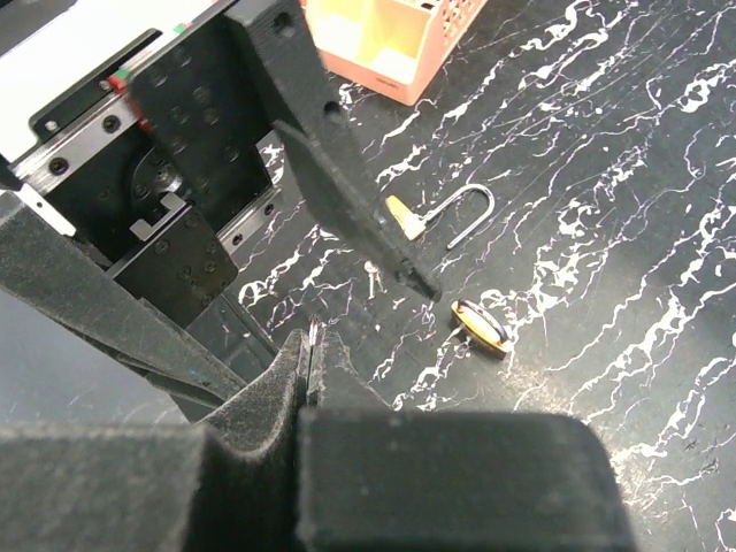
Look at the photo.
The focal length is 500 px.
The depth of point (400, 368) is 20.7 inches.
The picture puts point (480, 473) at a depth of 1.2 inches.
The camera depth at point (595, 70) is 23.2 inches.
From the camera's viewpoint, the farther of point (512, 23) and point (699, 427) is point (512, 23).
